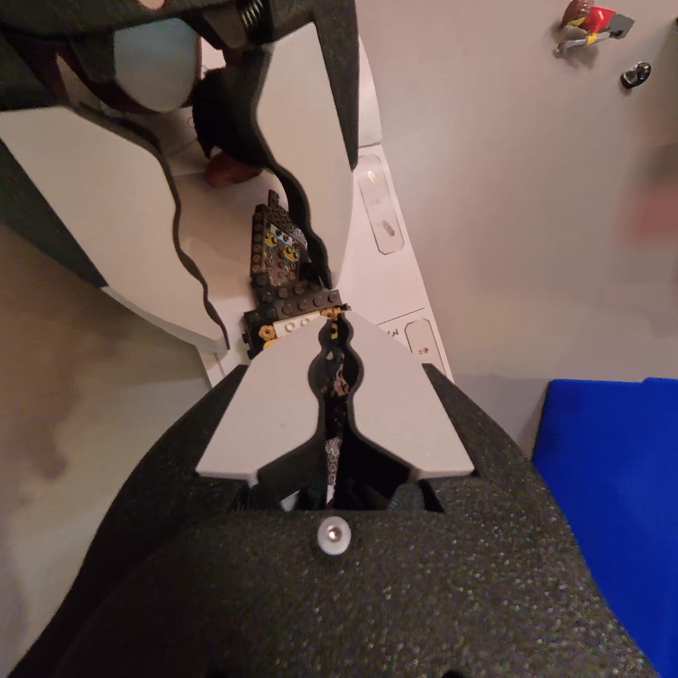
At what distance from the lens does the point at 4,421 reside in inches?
4.71

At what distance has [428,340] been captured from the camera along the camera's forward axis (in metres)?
0.171

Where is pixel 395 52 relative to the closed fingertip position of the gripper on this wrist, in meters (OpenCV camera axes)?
(0.034, -0.157, 0.021)

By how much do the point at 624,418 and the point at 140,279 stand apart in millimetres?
224

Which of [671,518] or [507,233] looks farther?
[507,233]

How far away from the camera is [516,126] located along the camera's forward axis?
0.188 metres

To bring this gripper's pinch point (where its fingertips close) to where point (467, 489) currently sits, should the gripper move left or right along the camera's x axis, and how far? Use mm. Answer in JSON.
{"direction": "right", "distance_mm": 28}

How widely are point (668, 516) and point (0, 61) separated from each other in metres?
0.246

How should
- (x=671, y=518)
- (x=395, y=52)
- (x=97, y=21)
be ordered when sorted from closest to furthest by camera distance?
(x=97, y=21) → (x=671, y=518) → (x=395, y=52)

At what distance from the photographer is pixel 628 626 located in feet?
0.398

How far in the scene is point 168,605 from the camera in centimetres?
4.2

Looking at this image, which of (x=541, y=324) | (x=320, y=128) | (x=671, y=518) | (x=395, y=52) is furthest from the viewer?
(x=541, y=324)

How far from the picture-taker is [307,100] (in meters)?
0.084

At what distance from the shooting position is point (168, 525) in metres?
0.055

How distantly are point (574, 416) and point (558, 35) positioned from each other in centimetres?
25.8

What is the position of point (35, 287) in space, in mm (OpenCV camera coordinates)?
(-131, -22, 122)

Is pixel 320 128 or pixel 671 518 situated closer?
pixel 320 128

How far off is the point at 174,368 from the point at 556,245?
0.821 ft

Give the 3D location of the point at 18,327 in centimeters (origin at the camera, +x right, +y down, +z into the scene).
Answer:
(-13.6, -0.5, 12.1)

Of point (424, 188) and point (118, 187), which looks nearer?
point (118, 187)

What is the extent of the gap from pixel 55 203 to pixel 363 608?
103 mm

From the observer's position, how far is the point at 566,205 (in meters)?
0.200

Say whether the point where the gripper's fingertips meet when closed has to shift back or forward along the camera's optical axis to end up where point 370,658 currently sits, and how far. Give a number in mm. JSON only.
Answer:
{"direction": "back", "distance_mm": 106}

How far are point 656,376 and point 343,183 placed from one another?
0.945 ft

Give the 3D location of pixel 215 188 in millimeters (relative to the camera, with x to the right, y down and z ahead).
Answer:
(-60, -73, 139)

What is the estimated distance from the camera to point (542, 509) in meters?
0.057

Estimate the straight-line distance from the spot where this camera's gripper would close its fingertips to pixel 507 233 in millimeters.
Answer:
133
